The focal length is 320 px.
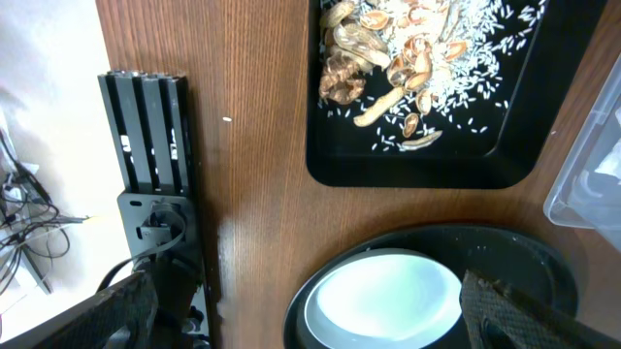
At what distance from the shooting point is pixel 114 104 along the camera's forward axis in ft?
0.815

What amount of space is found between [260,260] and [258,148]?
139 millimetres

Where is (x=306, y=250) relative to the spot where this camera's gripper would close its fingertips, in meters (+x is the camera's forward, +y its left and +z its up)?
(0.254, 0.004, -0.049)

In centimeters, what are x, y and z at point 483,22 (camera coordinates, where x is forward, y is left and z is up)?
(23.5, -13.0, 11.5)

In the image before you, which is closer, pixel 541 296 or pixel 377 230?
pixel 377 230

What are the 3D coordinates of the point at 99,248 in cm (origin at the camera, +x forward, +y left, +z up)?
(34.9, 23.6, -8.2)

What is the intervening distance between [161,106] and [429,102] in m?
0.218

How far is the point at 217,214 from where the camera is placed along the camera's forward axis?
1.061 ft

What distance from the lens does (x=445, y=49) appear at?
24.1cm

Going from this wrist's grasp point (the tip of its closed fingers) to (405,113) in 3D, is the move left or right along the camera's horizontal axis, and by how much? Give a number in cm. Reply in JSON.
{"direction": "right", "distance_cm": 8.2}

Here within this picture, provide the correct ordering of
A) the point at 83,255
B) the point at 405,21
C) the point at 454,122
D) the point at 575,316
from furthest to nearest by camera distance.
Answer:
the point at 575,316 > the point at 83,255 > the point at 454,122 > the point at 405,21

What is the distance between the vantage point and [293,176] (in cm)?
30.2

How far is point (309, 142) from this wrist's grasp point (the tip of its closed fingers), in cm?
18.3

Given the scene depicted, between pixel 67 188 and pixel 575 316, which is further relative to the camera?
pixel 575 316

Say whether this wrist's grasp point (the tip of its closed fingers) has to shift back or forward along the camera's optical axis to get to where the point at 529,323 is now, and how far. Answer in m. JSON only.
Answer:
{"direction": "back", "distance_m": 0.029}

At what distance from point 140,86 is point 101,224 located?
174 millimetres

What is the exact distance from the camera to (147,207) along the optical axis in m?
0.287

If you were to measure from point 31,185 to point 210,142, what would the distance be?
0.191 metres

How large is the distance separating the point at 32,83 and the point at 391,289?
0.407 meters

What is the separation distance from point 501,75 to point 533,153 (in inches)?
2.73

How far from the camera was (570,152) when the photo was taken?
29.0cm

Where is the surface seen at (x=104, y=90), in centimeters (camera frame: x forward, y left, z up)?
(24.1, 16.0, 6.6)

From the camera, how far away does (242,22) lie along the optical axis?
234mm

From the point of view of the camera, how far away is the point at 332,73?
0.228 metres

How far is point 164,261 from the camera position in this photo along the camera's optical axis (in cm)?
30.3

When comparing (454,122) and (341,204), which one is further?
(341,204)

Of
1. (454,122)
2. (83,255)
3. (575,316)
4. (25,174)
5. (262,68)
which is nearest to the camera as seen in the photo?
(262,68)
